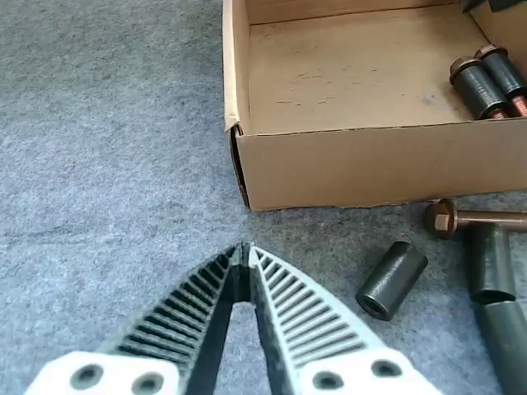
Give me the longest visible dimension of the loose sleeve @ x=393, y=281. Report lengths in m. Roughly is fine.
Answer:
Around 0.04 m
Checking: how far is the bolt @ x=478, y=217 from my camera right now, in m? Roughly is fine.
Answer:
Around 0.19 m
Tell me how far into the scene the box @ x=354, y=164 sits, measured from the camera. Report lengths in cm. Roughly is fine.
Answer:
Around 17 cm
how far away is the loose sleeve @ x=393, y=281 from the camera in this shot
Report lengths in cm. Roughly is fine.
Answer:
Around 17 cm
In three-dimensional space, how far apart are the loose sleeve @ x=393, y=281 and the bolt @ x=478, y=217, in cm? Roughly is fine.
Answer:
Around 6 cm
